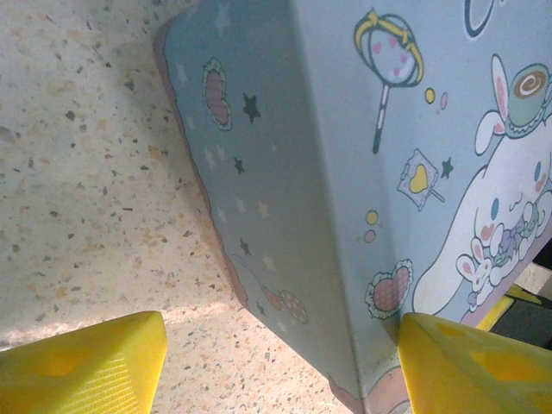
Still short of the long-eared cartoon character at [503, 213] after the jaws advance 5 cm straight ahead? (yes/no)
no
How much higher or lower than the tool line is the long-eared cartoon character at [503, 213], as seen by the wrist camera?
You need 1.9 cm up.
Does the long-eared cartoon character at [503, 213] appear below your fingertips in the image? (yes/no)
No.
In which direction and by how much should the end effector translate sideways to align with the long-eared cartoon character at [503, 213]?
Roughly 7.6 cm to the right.
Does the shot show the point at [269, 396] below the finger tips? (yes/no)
Yes.
